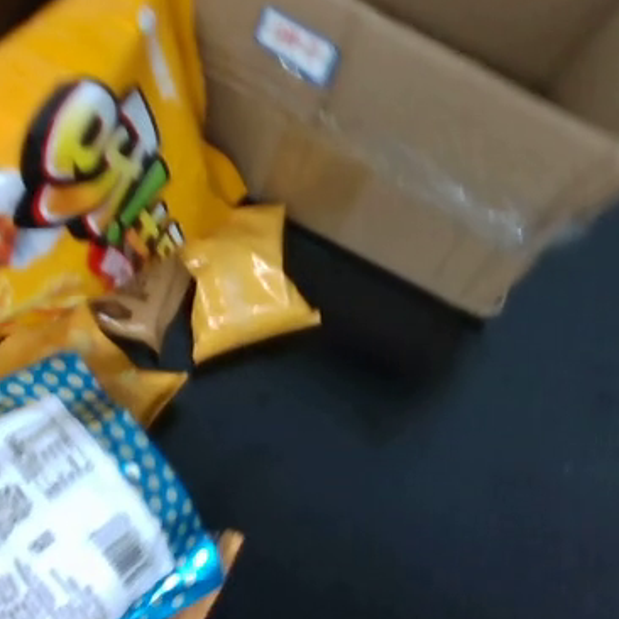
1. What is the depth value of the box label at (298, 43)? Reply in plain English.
From the viewpoint of this photo, the box label at (298, 43) is 46.6 cm away.
